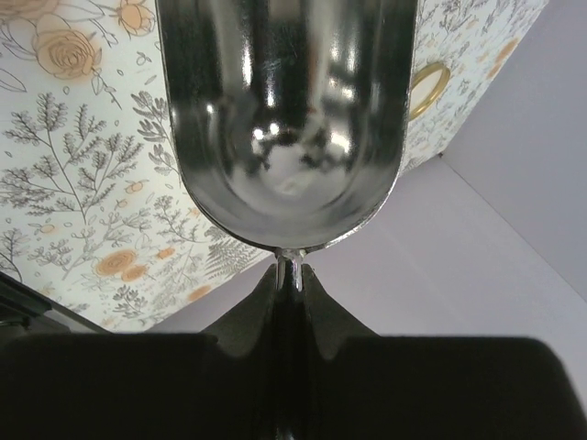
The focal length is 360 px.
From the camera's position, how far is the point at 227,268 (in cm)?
54.6

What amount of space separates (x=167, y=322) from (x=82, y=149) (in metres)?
0.41

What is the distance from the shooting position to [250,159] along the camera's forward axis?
0.398 ft

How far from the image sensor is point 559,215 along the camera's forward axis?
0.65m

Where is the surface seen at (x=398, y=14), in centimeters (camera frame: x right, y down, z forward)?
(3.1, -6.1, 10.4)

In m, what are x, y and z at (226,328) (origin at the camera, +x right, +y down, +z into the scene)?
(-0.015, 0.024, 0.081)

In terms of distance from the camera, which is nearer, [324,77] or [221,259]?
[324,77]

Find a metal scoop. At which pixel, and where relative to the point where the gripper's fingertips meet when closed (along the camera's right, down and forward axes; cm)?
(284, 119), offset (-0.2, -5.4, -3.1)

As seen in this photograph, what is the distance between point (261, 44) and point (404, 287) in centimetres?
61.8

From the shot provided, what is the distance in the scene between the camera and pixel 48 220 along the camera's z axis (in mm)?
256

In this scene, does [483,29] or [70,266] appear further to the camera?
[483,29]

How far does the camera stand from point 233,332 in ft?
0.26

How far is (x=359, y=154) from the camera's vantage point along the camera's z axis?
12.2 centimetres

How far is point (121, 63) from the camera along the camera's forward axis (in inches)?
7.85

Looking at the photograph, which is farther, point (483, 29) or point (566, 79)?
point (566, 79)

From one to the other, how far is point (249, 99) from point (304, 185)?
0.03 metres

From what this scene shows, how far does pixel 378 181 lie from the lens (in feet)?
0.40

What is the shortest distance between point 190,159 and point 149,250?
281 millimetres
